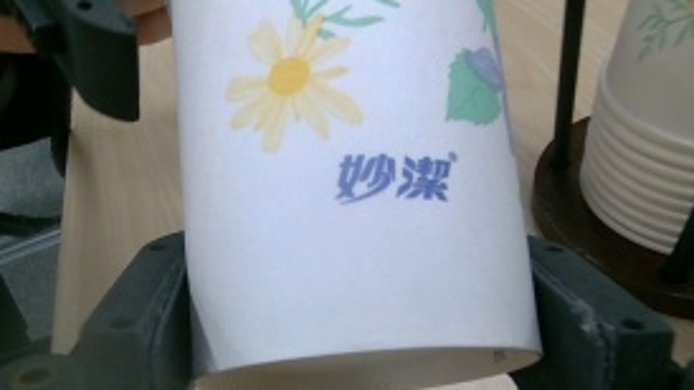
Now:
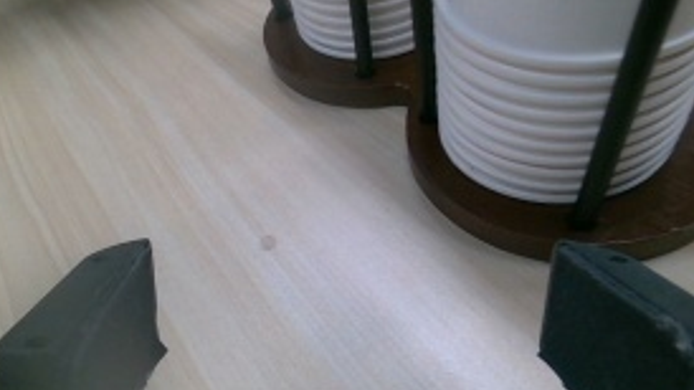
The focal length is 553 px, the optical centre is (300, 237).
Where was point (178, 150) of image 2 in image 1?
hidden
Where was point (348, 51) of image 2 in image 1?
[653, 241]
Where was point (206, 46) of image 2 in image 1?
hidden
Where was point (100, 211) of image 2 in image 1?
hidden
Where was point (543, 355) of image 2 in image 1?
on the gripper
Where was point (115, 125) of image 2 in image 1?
hidden
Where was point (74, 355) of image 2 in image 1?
on the gripper
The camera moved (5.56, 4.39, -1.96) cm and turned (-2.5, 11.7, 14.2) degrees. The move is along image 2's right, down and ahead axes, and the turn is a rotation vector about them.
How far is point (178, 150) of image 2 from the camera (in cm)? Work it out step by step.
Same point in image 1: hidden, so can't triangulate
Depth by eye ≈ 23.5 cm
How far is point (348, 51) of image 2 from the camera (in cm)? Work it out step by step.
Same point in image 1: (653, 241)
Lens distortion: small
Corrected for the turn = (653, 241) rotated by (2.5, -11.7, -14.2) degrees = (501, 152)
Shift in x = 501 - 348 = 153 px
Pixels from centre = 501 - 300 = 201 px
Depth = (focal length · move right - pixels from centre · move ahead) / shift = (553 · 5.56 - 201 · (-1.96)) / 153 = (3074.68 - (-393.96)) / 153 = 3468.64 / 153 = 22.7 cm
